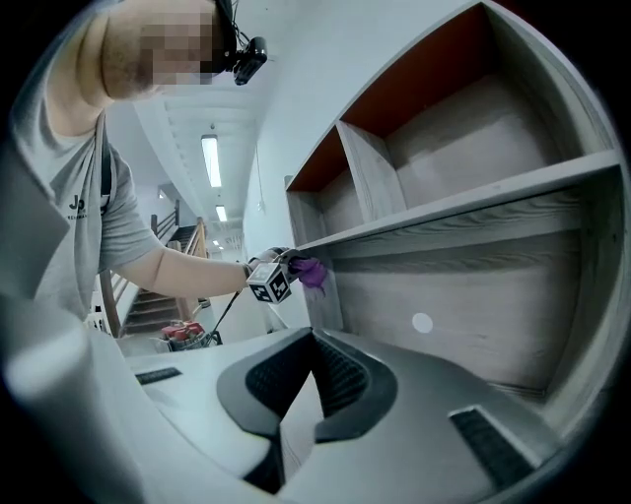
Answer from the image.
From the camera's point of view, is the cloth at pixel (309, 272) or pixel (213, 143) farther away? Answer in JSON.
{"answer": "pixel (213, 143)"}

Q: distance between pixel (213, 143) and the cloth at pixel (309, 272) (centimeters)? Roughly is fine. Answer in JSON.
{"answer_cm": 196}

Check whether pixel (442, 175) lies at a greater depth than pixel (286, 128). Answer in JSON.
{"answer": false}

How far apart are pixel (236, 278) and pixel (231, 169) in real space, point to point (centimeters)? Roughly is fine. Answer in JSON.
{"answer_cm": 288}

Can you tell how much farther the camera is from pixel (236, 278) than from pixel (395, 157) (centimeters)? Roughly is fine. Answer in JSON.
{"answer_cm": 7}

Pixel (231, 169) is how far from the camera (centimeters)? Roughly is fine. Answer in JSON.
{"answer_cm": 232}

